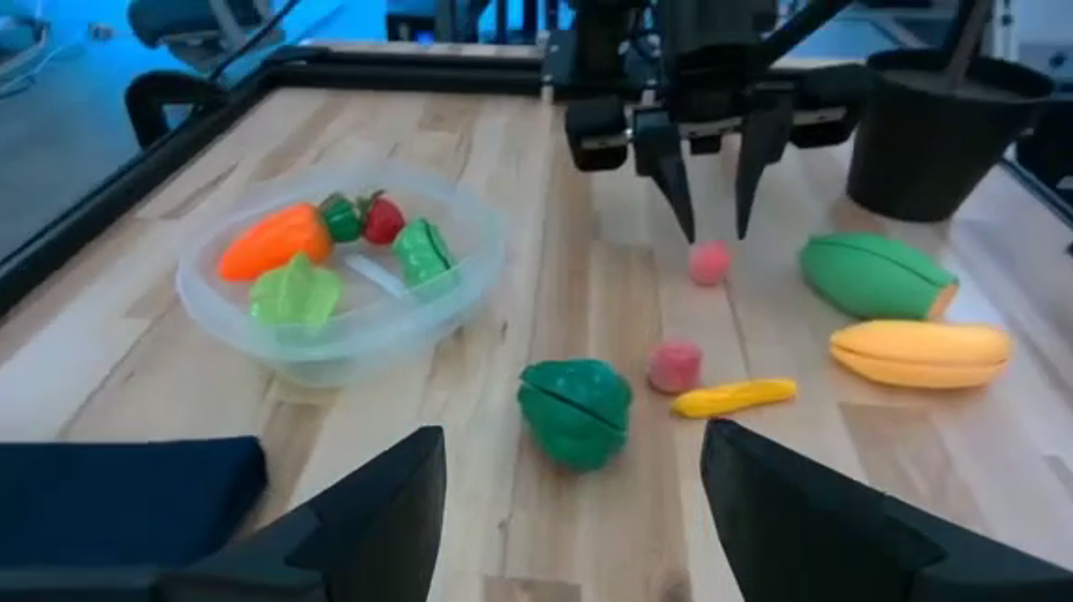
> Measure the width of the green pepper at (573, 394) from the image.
Around 4.7 cm.
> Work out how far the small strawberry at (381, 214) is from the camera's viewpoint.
Around 40.6 cm.
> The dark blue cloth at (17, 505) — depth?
Around 25.0 cm.
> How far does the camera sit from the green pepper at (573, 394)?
Around 26.6 cm.
